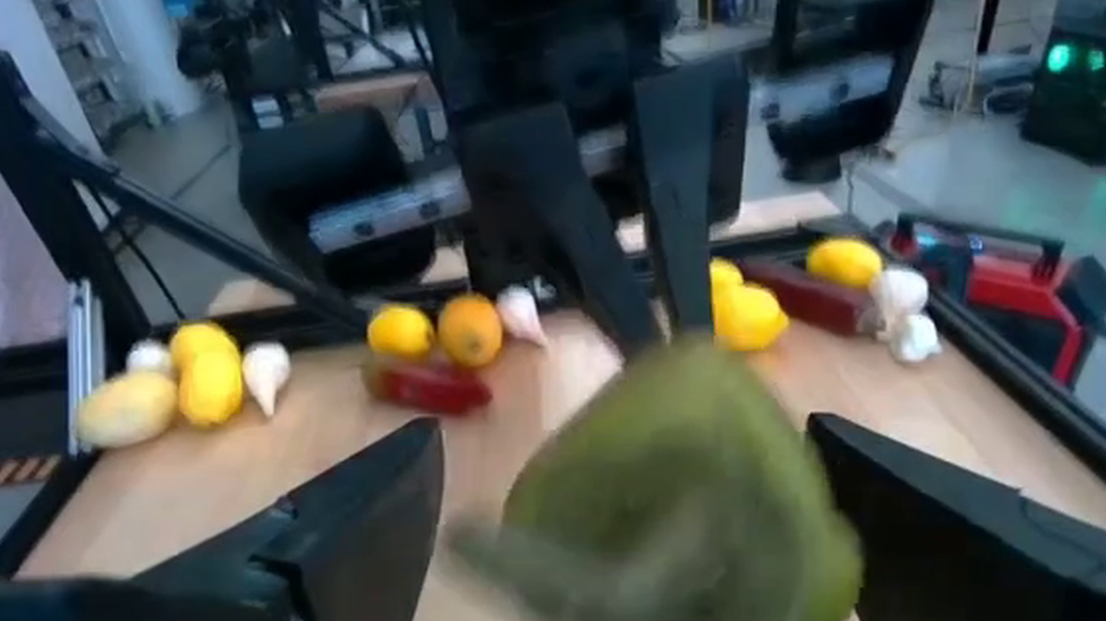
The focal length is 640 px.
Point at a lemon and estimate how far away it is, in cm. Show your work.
Position in the image: (401, 330)
Edge pixels: (370, 326), (434, 335)
Size in pixels = sqrt((434 - 370)^2 + (335 - 326)^2) = 65 px
Physical size: about 5.9 cm
Depth = focal length * physical size / size in pixels = 640 * 5.9 / 65 = 58.1 cm
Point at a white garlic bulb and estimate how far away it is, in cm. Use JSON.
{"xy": [150, 353], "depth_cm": 57.1}
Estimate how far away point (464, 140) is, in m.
0.16
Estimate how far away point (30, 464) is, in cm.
53.3
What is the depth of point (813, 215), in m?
0.73
